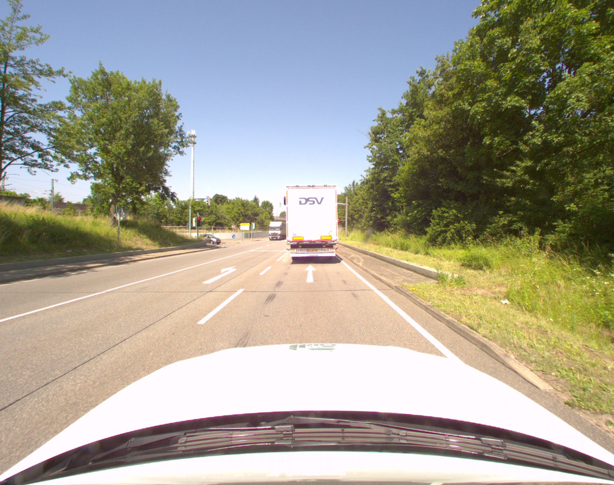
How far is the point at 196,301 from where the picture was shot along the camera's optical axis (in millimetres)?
6911

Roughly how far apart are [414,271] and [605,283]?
17.3ft

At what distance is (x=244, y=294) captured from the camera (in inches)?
297

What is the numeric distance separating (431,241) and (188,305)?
39.5 feet

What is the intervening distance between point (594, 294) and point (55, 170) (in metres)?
21.5

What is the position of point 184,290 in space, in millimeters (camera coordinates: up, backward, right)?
(-1324, -8308, -3469)

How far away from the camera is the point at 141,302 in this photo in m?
6.86

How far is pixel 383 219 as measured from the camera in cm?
2666

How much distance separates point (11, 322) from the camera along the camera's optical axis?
5294 millimetres

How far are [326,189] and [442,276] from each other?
8.40 metres

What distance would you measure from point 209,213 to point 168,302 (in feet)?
216

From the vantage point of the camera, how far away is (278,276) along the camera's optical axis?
10899 millimetres

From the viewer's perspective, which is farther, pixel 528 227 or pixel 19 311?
pixel 528 227

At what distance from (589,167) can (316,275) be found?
850 centimetres

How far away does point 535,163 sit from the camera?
966 cm

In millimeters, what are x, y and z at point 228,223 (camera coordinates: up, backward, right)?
(4696, -72033, -19293)

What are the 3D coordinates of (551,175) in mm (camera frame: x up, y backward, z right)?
(2018, -8767, 7435)

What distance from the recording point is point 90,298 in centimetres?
726

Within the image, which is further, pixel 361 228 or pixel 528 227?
pixel 361 228

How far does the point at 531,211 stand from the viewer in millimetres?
9737

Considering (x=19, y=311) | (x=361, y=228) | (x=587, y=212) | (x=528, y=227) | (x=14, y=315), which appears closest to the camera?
(x=14, y=315)

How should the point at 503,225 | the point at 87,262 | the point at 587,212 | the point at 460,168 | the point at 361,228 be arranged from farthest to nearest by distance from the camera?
the point at 361,228 → the point at 87,262 → the point at 460,168 → the point at 503,225 → the point at 587,212

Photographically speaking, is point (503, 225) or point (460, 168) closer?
point (503, 225)
